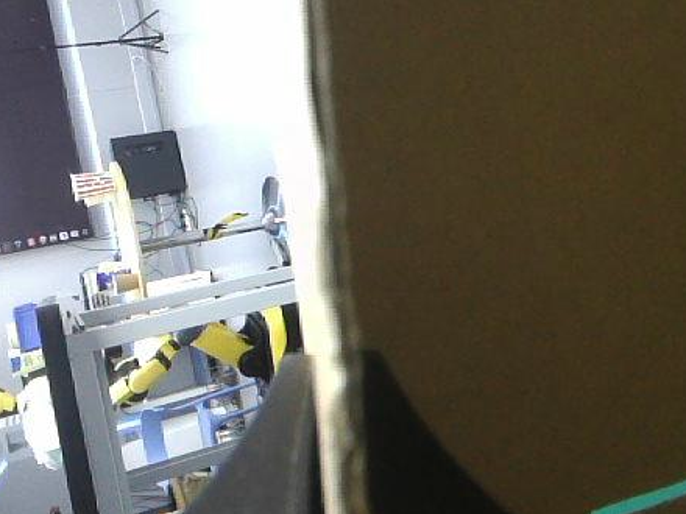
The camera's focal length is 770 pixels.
depth at point x=66, y=354	1.88 m
point x=438, y=494 camera range	0.08 m
point x=145, y=70 distance from point x=438, y=494	6.50 m
